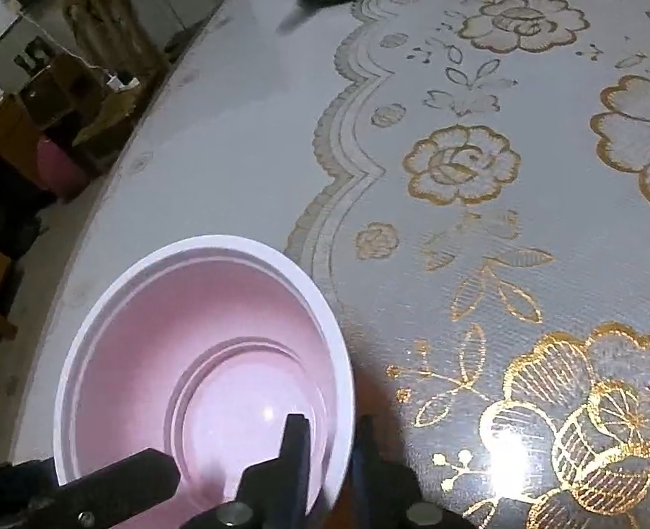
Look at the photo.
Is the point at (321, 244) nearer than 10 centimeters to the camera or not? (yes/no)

no

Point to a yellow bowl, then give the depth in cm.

I'd need a view that shows the yellow bowl, and this one doesn't.

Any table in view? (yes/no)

yes

